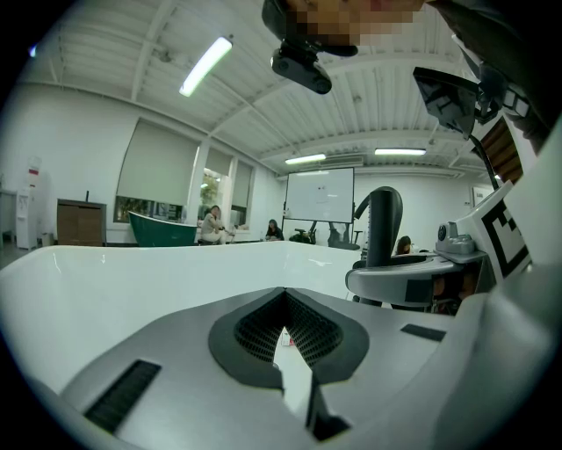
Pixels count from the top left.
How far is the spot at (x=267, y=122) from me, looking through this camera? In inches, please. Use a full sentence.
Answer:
From the lens, the spot at (x=267, y=122) is about 86.7 inches away.
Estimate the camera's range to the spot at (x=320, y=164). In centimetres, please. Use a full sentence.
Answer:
The spot at (x=320, y=164) lies at roughly 370.0 centimetres from the camera.
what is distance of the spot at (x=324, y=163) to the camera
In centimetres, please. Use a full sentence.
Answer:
Seen from the camera, the spot at (x=324, y=163) lies at a depth of 364.1 centimetres.
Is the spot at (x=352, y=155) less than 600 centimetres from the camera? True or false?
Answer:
true
